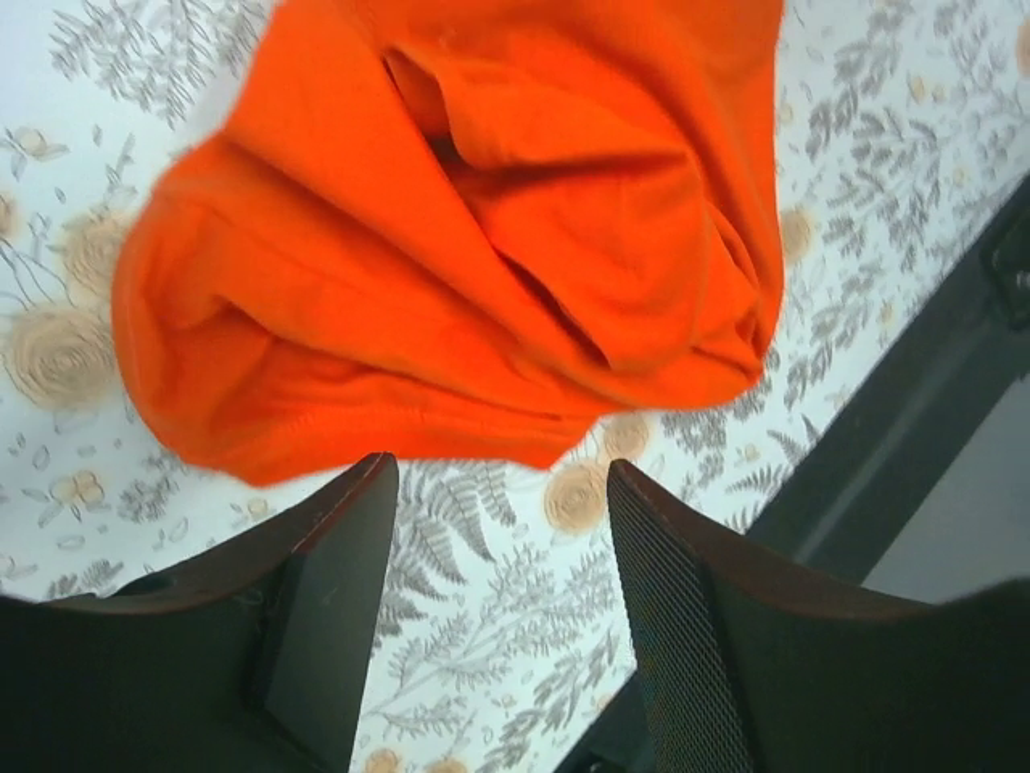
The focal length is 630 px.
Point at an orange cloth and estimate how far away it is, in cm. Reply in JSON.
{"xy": [473, 226], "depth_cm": 22.4}
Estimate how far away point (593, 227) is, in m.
0.23
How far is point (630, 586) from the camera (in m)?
0.12
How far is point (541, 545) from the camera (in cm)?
33.4
